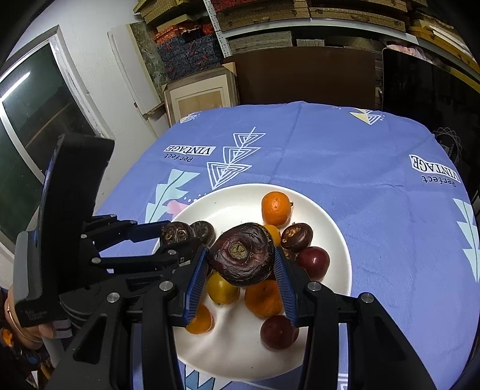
Question: Which one is more distant from the lens: the white plate or the cloth at pixel (377, 171)?
Answer: the cloth

Question: How wide must the gripper open to fit around the dark wrinkled fruit at pixel (240, 255) in centimetres?
Answer: 4 centimetres

Question: Do you know how wide the orange at pixel (275, 203) is in centimetres?
Answer: 4 centimetres

